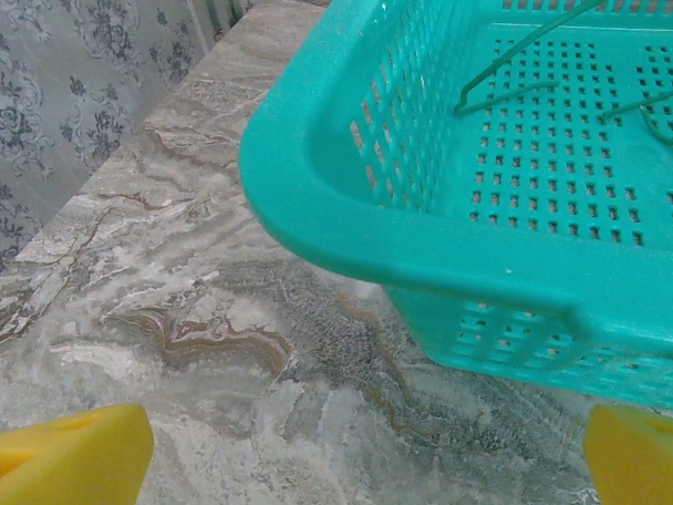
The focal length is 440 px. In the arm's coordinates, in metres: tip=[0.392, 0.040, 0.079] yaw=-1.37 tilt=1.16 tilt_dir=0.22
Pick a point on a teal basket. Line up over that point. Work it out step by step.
Teal basket: pixel (505, 263)
Going straight down, the gripper lands at: (376, 498)
Offset right in the image ≈ 0.022 m
Offset up in the image ≈ 0.007 m
Image right, in the arm's axes = (cos(yaw), sin(yaw)) = (cos(-1.37), sin(-1.37)) = (0.199, -0.980)
Image up, in the arm's axes = (-sin(yaw), cos(yaw)) = (0.980, 0.199)
Move = offset right × image right + offset up × image up = 0.022 × (0.199, -0.980) + 0.007 × (0.980, 0.199) = (0.011, -0.020) m
Goal = tip + move = (0.392, 0.040) + (0.011, -0.020) = (0.403, 0.020) m
Length of the move = √(0.011² + (-0.020)²) = 0.023 m
Lined up already (within 0.02 m)? 0.023 ≥ 0.02, so no
